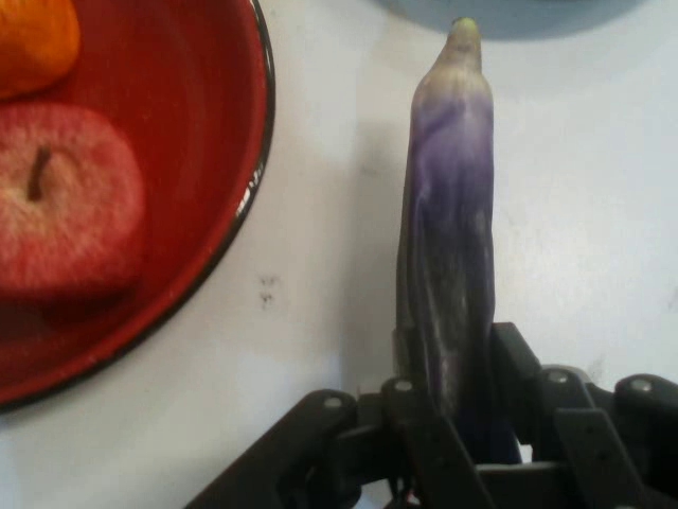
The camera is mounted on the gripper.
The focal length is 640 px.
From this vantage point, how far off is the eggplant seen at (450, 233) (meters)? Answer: Roughly 0.181 meters.
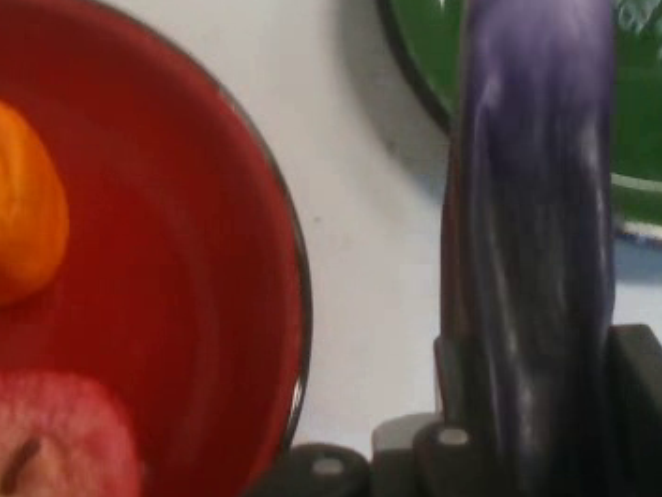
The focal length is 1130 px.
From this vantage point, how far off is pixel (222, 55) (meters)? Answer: Roughly 0.418 meters.
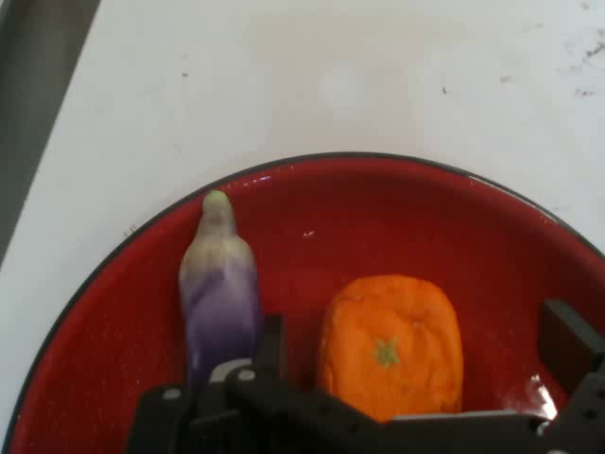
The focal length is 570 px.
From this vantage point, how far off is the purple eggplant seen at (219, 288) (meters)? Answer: Roughly 0.213 meters.
